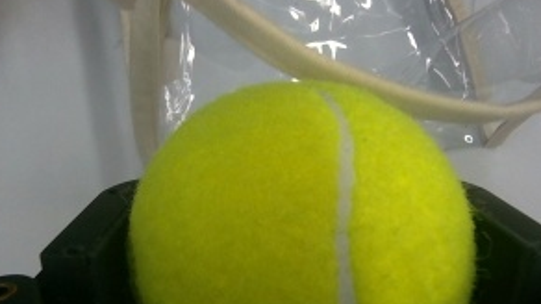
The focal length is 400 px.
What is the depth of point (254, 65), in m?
0.302
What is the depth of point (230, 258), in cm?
6.4
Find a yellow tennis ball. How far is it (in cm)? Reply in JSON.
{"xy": [304, 251], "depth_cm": 6.2}
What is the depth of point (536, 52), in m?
0.302
